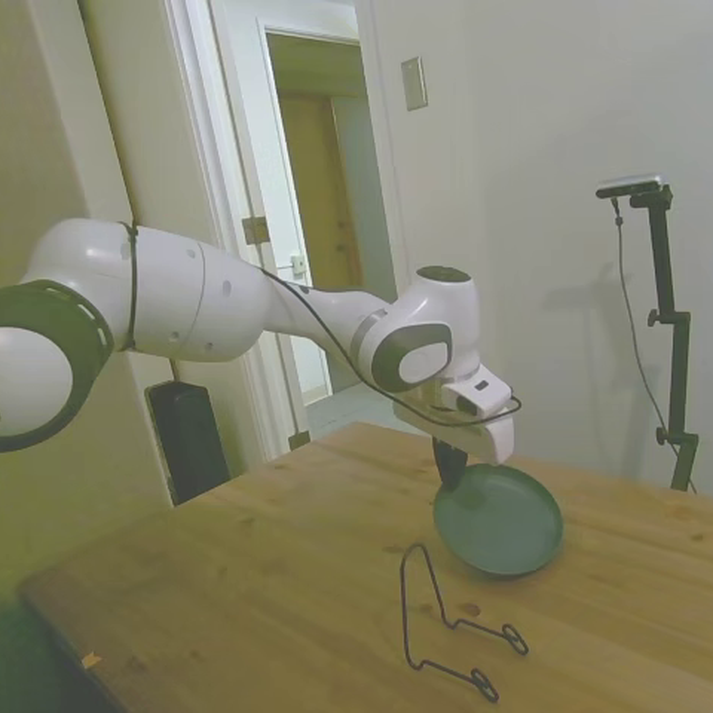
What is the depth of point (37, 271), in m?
0.433
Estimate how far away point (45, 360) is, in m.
0.368
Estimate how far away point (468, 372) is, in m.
0.752
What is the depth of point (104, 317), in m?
0.443
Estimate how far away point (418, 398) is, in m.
0.837
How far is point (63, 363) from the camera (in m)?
0.379
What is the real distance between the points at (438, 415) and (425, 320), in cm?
18.4
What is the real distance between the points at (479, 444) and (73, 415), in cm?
49.7
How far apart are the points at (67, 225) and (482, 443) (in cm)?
52.2
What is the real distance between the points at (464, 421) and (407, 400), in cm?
10.6
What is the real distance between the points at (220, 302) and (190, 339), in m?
0.041
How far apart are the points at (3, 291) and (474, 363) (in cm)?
50.2
